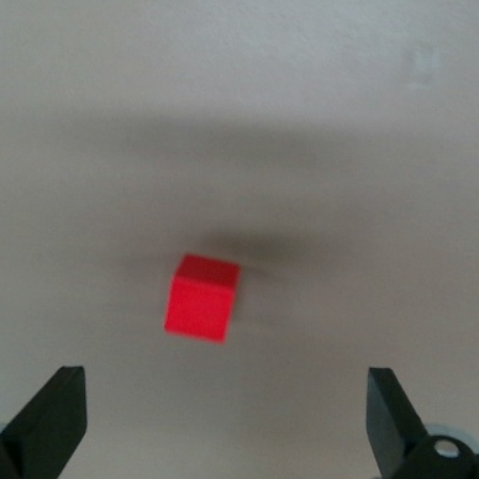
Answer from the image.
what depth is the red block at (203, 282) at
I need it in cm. The depth is 37.5 centimetres.
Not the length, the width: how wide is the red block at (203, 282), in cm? I'd put it at 4.9 centimetres.
